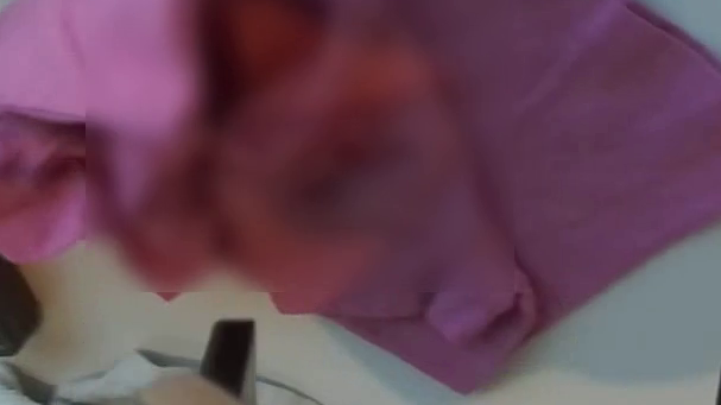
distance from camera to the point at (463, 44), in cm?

30.2 cm.

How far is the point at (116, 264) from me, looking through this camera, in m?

0.406 m.

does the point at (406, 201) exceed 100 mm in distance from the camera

Yes.

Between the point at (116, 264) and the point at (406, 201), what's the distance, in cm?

15.0 cm.

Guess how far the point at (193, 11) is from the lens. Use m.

0.301 m.

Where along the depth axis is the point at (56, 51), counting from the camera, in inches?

11.8 in.

